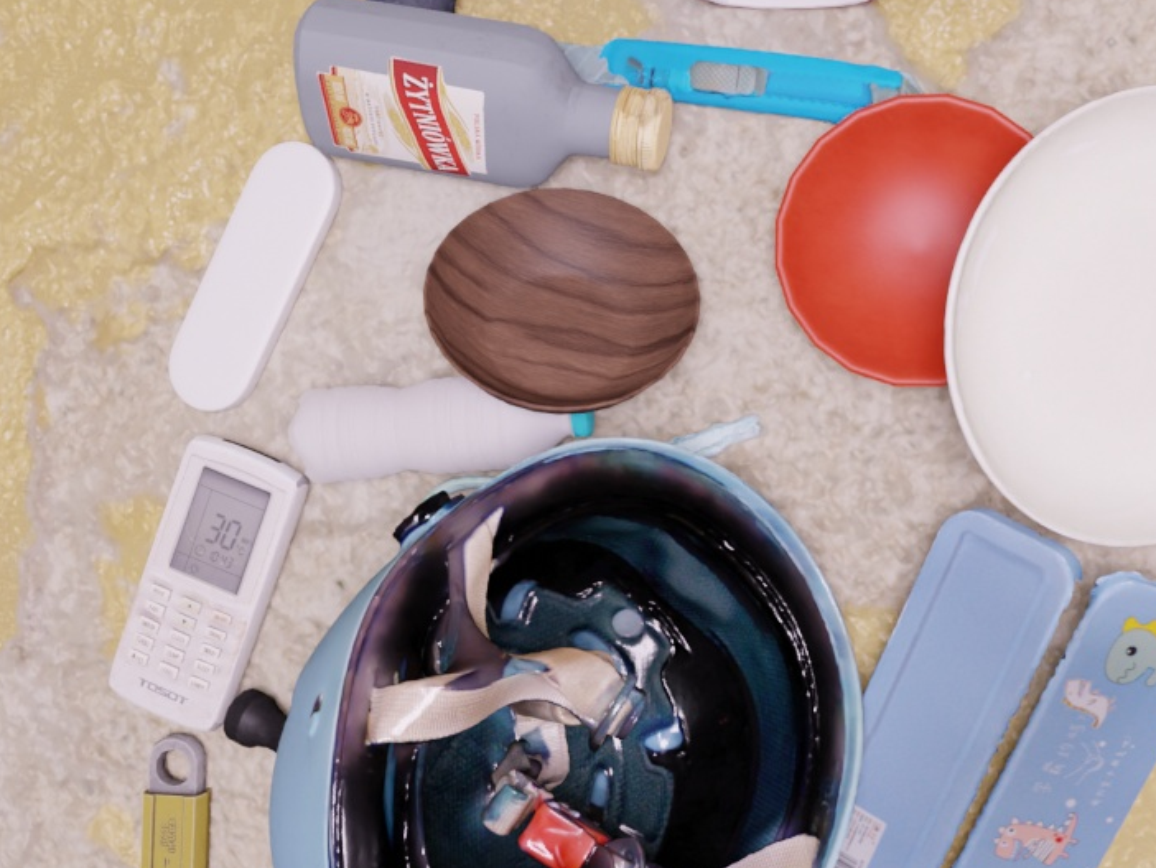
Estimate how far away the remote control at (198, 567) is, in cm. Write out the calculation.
Opposite edges: (252, 449), (159, 717)
Real size across the view ≈ 13.6 cm
Size in the image = √((252 - 159)² + (717 - 449)²) = 284 px
Focal length ≈ 1510 px
Depth = focal length × real size / size in the image = 1510 × 13.6 / 284 = 72.3 cm
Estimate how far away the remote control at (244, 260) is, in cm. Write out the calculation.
Opposite edges: (314, 146), (191, 407)
Real size across the view ≈ 13.7 cm
Size in the image = √((314 - 191)² + (407 - 146)²) = 289 px
Depth = focal length × real size / size in the image = 1510 × 13.7 / 289 = 71.6 cm
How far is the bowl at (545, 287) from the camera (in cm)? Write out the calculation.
Opposite edges: (422, 299), (701, 299)
Real size across the view ≈ 12.2 cm
Size in the image = 701 - 422 = 279 px
Depth = focal length × real size / size in the image = 1510 × 12.2 / 279 = 66.0 cm
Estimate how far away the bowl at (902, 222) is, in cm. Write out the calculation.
Opposite edges: (947, 93), (851, 372)
Real size across the view ≈ 12.6 cm
Size in the image = √((947 - 851)² + (372 - 93)²) = 295 px
Depth = focal length × real size / size in the image = 1510 × 12.6 / 295 = 64.5 cm
